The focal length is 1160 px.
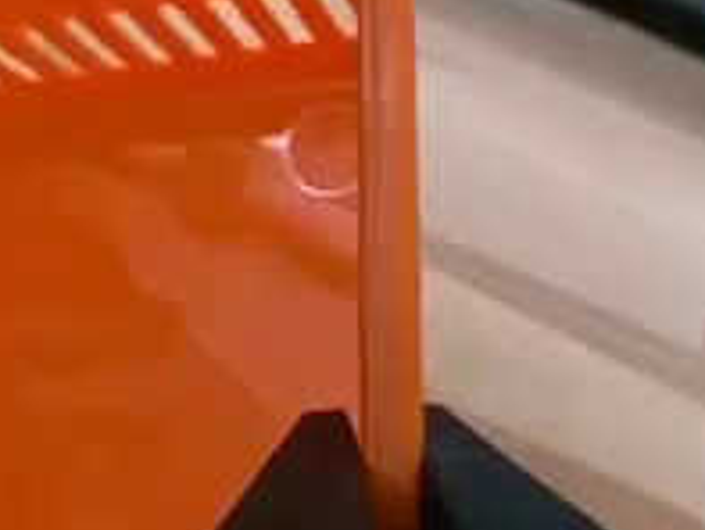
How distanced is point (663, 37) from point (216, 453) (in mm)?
237

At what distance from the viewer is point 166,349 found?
169 millimetres

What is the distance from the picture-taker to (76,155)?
177 millimetres

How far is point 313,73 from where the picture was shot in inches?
6.63

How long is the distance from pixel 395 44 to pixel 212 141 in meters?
0.07

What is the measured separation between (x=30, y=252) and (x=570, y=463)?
175 millimetres

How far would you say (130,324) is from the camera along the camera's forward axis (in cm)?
17.1

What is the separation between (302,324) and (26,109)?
0.06 metres

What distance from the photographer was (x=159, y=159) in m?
0.17

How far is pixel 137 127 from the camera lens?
176 millimetres

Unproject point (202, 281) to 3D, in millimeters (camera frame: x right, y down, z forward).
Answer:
(-22, 2, 169)

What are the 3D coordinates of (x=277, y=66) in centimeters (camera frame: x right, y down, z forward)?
(-1.1, -2.9, 16.8)

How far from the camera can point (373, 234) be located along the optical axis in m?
0.10

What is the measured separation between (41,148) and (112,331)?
0.105 feet

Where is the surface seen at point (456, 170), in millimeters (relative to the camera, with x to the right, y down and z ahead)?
(29, -27, 334)

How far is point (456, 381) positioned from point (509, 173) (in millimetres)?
63

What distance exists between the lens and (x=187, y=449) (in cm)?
16.5

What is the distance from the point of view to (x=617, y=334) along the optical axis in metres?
0.32
